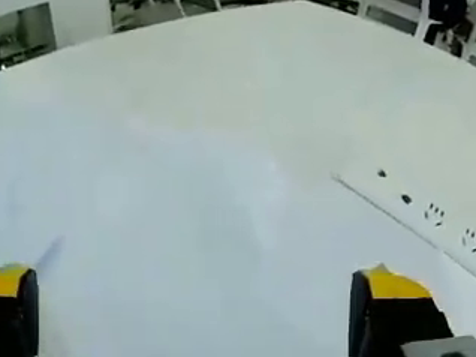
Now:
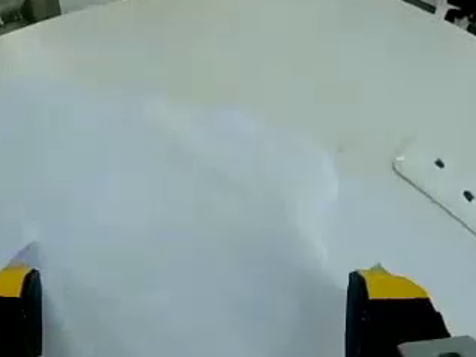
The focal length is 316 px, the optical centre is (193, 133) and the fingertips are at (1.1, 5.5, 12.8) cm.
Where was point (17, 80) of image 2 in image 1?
[24, 109]
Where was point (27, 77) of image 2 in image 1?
[33, 106]
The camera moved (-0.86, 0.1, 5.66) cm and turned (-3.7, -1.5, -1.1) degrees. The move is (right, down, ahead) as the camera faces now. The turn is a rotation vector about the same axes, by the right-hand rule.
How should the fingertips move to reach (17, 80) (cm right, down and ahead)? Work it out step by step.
In image 1: (24, 109)
Lens distortion: too large to triangulate
Depth ≈ 27.8 cm
Right of the camera ≈ -17.7 cm
Down from the camera ≈ -5.3 cm
Offset = (right, down, depth) - fingertips = (-17.7, -5.3, 27.8) - (1.1, 5.5, 12.8) = (-18.8, -10.8, 15.0) cm
Would the fingertips close on that exact spot? no
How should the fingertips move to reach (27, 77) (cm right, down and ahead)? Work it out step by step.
In image 1: (33, 106)
Lens distortion: too large to triangulate
Depth ≈ 28.0 cm
Right of the camera ≈ -16.6 cm
Down from the camera ≈ -5.6 cm
Offset = (right, down, depth) - fingertips = (-16.6, -5.6, 28.0) - (1.1, 5.5, 12.8) = (-17.7, -11.1, 15.2) cm
Would the fingertips close on that exact spot? no
